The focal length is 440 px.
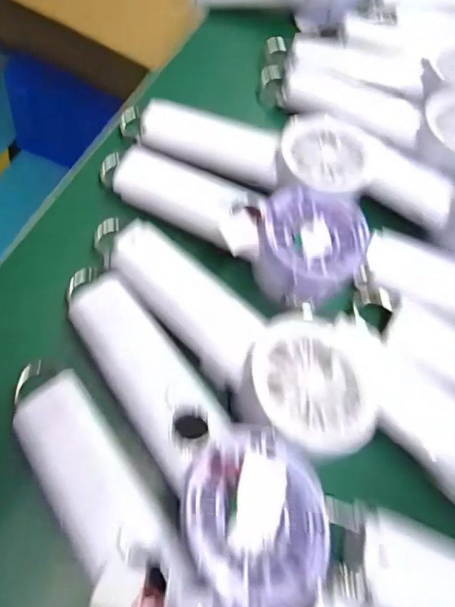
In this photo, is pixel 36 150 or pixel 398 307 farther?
pixel 36 150

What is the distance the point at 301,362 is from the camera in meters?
0.27

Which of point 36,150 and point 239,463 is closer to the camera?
point 239,463

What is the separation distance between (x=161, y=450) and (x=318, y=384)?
9.1 cm

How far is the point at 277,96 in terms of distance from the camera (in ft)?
1.28

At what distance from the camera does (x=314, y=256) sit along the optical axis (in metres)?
0.30

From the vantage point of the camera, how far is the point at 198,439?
10.09 inches

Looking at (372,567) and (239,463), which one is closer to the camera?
(239,463)

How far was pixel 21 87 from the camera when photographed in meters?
1.09

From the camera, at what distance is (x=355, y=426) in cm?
25.9

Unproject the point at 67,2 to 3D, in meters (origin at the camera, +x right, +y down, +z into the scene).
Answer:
(-0.287, -0.546, 0.644)

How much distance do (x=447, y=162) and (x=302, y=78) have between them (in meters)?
0.14

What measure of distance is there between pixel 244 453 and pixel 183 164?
0.20 meters

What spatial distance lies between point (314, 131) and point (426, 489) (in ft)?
0.77

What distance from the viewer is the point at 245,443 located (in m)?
0.25

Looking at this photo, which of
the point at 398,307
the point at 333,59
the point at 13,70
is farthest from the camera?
the point at 13,70

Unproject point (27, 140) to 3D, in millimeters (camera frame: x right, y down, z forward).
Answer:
(-596, -480, 1130)

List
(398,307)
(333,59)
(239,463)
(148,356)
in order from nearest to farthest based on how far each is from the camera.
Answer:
(239,463)
(148,356)
(398,307)
(333,59)

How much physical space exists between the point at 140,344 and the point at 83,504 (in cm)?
8.5

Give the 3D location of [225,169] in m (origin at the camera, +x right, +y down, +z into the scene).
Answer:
(-0.003, -0.105, 0.325)

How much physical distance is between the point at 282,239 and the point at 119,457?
0.16m

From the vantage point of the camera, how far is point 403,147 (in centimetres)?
36.3

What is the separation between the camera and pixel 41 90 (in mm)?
1103
